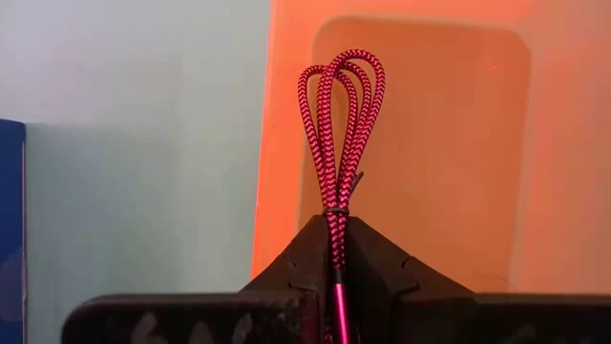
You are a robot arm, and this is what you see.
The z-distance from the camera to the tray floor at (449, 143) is 167 mm.
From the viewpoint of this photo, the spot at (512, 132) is 167 mm away.
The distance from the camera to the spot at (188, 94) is 171 mm.
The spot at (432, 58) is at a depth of 168 mm.
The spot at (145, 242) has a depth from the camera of 170 mm.
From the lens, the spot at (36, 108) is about 171 mm away.
